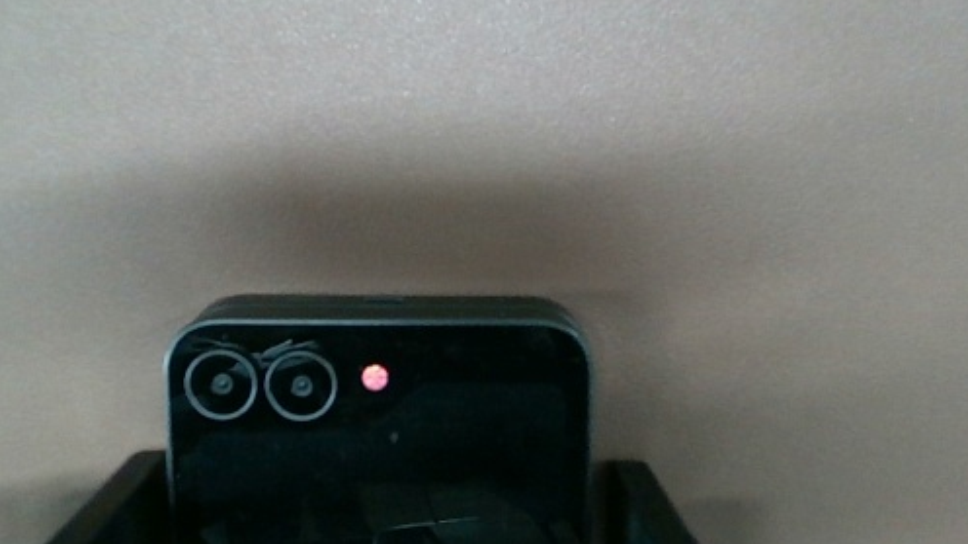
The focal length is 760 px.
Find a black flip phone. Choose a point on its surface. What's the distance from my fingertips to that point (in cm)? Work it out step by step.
Where the fingertips would meet: pixel (391, 473), depth ≈ 16.4 cm
Black flip phone: pixel (379, 457), depth ≈ 12.5 cm
Ahead = object depth - fingertip depth = 12.5 - 16.4 = -3.9 cm
Right of the fingertips ≈ 0.0 cm
Down from the fingertips ≈ -1.8 cm
Straight-line distance = sqrt(ahead^2 + right^2 + down^2) = sqrt((-3.9)^2 + 0.0^2 + (-1.8)^2) = 4.3 cm
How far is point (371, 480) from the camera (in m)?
0.125
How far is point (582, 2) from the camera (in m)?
0.130
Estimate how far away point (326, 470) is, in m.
0.125
